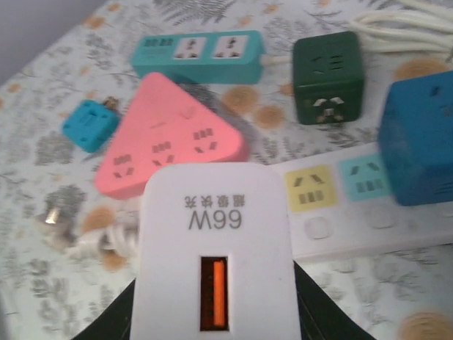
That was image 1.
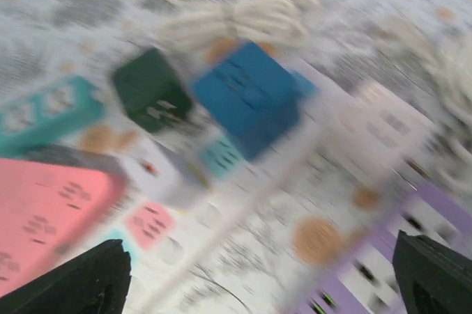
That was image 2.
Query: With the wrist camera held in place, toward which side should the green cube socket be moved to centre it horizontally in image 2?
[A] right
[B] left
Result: [A]
